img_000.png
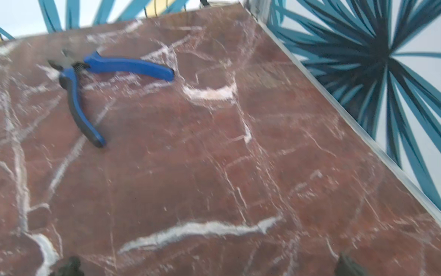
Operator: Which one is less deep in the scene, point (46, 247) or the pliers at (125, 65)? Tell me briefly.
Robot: Point (46, 247).
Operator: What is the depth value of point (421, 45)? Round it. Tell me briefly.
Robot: Close to 26 centimeters.
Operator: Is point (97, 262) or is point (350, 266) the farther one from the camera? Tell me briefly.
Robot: It's point (97, 262).
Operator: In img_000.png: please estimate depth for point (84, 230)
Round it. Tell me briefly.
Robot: The camera is 20 centimeters from point (84, 230).
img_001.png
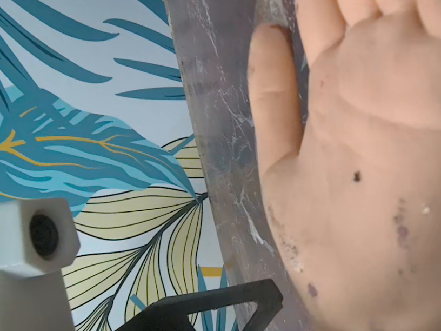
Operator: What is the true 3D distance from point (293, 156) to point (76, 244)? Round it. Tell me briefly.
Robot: ~13 centimeters
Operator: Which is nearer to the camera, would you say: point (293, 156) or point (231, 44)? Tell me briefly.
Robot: Point (293, 156) sits closer.
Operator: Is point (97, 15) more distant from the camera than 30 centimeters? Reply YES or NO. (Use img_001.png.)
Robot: YES
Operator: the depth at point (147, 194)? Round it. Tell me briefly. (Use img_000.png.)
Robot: Its depth is about 22 centimeters.
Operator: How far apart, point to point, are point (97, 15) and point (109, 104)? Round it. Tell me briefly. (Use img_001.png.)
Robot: Roughly 12 centimeters in a straight line.
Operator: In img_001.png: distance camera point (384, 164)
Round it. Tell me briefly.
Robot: I'd say 8 centimeters.
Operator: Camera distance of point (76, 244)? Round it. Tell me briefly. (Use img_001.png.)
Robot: About 20 centimeters from the camera.
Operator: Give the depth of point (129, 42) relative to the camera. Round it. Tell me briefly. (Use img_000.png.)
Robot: The camera is 35 centimeters from point (129, 42).
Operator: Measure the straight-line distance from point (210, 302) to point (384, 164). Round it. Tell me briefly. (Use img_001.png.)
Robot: It comes to 16 centimeters.
